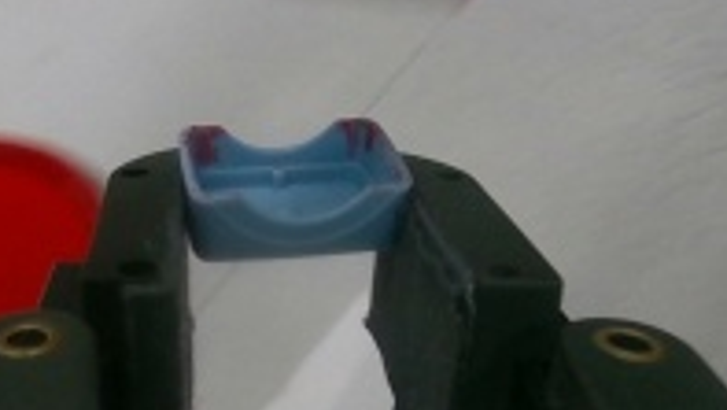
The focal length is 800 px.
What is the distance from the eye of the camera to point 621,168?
0.201 m

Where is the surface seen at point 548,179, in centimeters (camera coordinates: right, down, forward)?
(4.2, -0.5, 19.8)

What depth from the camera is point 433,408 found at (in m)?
0.092

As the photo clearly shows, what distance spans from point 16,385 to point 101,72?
16.3cm

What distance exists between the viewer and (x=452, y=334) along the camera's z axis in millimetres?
87

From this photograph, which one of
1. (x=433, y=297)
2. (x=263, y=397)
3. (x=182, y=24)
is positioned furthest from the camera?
(x=182, y=24)

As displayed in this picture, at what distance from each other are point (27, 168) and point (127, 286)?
0.363ft

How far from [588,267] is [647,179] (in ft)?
0.101

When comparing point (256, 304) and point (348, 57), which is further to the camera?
point (348, 57)

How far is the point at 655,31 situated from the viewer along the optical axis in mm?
233

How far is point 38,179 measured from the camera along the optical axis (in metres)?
0.173

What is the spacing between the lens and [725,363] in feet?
0.554

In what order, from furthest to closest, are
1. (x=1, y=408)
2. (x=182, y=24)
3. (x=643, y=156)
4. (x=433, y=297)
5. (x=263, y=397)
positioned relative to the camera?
(x=182, y=24) → (x=643, y=156) → (x=263, y=397) → (x=433, y=297) → (x=1, y=408)

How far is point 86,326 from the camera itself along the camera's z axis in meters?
0.077

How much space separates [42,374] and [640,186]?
0.159 meters

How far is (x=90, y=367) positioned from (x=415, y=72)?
0.161m

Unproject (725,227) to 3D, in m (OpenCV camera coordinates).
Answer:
(0.078, 0.006, 0.191)

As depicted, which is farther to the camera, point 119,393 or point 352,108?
point 352,108

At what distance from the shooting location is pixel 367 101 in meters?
0.212

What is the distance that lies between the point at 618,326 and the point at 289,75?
5.74 inches

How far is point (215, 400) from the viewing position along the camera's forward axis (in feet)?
0.512

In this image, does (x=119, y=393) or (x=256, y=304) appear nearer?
(x=119, y=393)

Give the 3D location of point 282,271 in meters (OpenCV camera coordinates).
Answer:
(-0.018, 0.015, 0.177)
